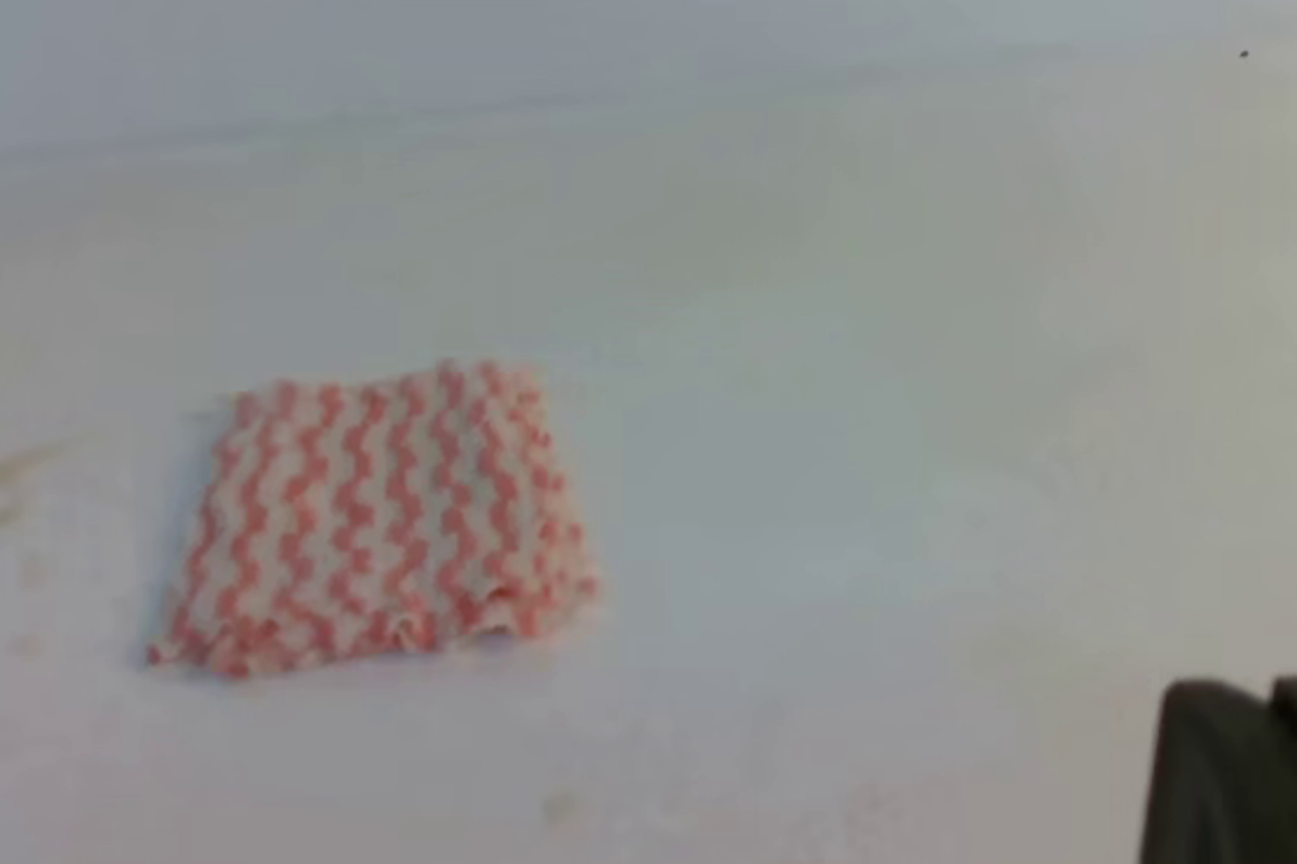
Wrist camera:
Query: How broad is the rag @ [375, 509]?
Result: 3.8 inches.
